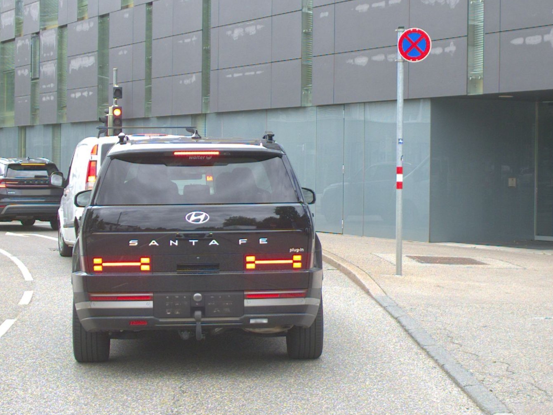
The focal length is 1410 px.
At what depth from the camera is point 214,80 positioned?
120 feet

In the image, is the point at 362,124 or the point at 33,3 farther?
the point at 33,3

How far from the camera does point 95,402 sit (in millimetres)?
9275

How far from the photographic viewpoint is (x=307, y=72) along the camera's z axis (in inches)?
1248

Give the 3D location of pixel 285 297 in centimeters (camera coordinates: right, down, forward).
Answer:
(6, 61, 977)

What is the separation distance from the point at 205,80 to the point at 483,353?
26341 millimetres

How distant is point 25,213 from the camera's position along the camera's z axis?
103 feet

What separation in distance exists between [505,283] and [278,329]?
25.8ft

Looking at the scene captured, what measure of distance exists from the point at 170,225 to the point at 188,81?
28.4 meters

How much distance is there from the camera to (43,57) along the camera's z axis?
5003cm

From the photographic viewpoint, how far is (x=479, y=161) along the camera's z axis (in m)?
27.4

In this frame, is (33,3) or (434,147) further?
(33,3)

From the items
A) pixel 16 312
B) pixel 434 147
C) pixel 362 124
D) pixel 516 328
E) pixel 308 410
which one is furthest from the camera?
pixel 362 124

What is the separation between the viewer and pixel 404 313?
1382cm

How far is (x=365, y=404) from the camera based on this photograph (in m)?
9.03

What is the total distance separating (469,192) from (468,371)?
17.2 m

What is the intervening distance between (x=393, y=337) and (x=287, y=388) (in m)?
2.81

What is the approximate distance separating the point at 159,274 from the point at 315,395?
1382mm

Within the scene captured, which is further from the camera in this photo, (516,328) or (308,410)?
(516,328)

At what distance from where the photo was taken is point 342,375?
33.8ft

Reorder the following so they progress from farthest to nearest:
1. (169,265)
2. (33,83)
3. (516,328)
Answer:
(33,83)
(516,328)
(169,265)

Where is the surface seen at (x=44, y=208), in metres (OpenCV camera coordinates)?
(-5.19, 0.03, 31.58)

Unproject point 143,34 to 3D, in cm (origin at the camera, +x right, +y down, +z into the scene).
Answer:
(-386, -499, 4085)
